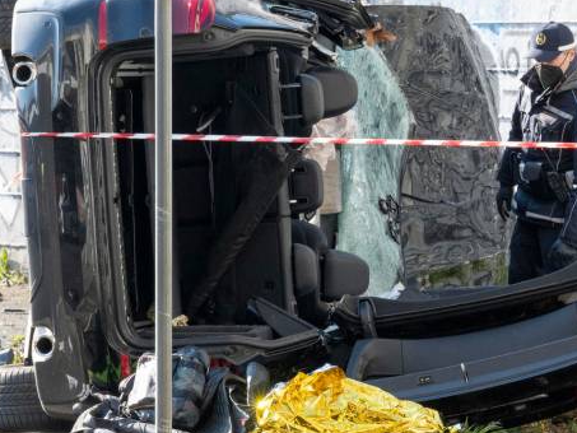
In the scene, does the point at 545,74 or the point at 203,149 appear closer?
the point at 203,149

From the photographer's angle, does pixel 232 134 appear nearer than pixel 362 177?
Yes

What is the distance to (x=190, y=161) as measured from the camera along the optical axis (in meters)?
12.9

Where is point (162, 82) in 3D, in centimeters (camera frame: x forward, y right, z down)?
(902, -39, -42)

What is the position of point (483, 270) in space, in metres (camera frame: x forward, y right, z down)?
(17.10, 1.15, 0.32)

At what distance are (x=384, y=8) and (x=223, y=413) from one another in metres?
6.51

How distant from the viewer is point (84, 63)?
11.3 m

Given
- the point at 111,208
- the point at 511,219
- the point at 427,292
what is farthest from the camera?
the point at 511,219

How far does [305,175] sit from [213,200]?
0.73m

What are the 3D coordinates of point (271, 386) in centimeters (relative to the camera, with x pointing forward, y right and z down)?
(1174, -7, 69)

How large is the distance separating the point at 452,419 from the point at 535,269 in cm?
463

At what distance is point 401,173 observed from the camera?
652 inches

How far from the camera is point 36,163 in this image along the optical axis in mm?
11514

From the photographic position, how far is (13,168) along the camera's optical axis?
2517 centimetres

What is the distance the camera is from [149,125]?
12.2m

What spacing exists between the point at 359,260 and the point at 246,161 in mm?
1756

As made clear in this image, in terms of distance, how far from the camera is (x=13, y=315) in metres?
21.3

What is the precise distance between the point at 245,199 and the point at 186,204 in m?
0.46

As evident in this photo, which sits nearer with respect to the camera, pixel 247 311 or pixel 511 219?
pixel 247 311

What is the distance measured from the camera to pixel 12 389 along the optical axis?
12.0m

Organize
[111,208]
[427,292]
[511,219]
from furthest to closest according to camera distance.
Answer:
[511,219], [427,292], [111,208]

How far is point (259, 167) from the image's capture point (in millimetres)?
12596

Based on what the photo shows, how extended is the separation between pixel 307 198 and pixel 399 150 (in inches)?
124
